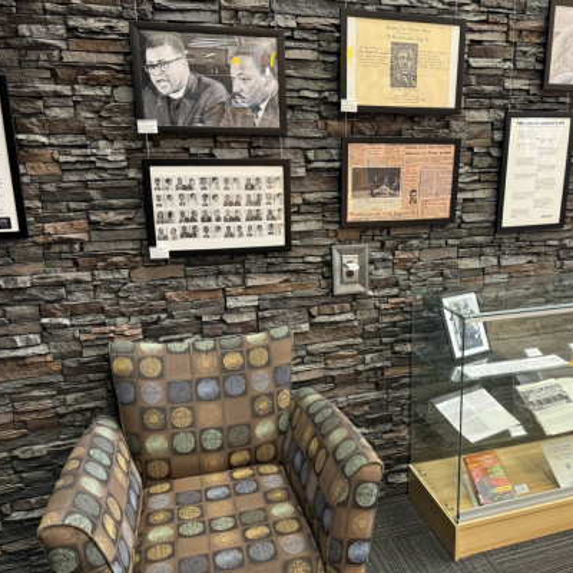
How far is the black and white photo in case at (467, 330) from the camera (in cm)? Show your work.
Edges: (457, 293), (473, 356)
Physical size ≈ 22.7 cm
Size in the image = √((473 − 457)² + (356 − 293)²) = 65 px
Focal length ≈ 600 px
Distance from the camera = focal length × physical size / size in the image = 600 × 22.7 / 65 = 209.5 cm
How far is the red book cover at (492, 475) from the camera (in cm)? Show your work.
Edges: (480, 452), (497, 502)
Physical size ≈ 19.6 cm
Size in the image = √((497 − 480)² + (502 − 452)²) = 53 px
Distance from the camera = focal length × physical size / size in the image = 600 × 19.6 / 53 = 221.9 cm
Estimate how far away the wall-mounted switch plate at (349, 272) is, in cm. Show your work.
Edges: (349, 244), (349, 294)
Physical size ≈ 19.5 cm
Size in the image = 294 − 244 = 50 px
Distance from the camera = focal length × physical size / size in the image = 600 × 19.5 / 50 = 234.0 cm
